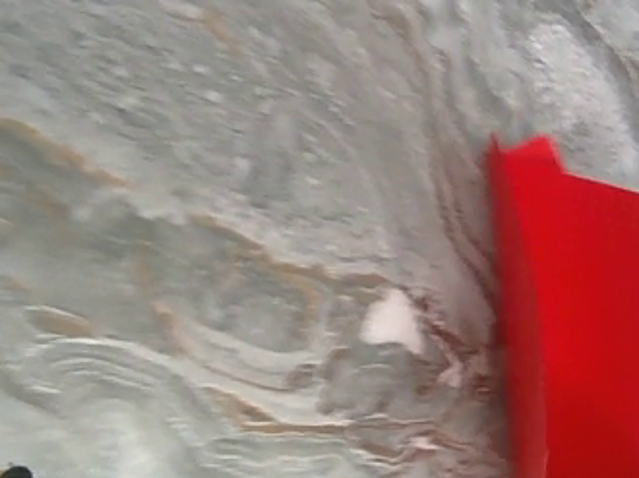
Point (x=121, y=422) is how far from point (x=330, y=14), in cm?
12.6

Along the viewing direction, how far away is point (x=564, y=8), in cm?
27.4

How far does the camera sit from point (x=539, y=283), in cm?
23.6

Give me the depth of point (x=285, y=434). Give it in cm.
20.2

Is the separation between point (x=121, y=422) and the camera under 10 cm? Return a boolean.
false

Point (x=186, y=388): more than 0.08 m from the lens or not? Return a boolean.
true

